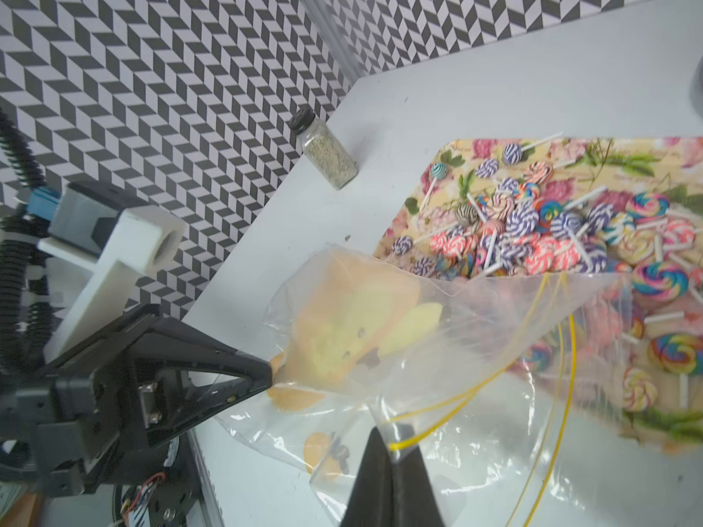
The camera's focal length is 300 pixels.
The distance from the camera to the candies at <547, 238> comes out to 24.7 centimeters.
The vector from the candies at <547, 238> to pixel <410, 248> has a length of 13.5 centimeters.
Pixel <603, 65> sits 32.9 centimeters from the camera.
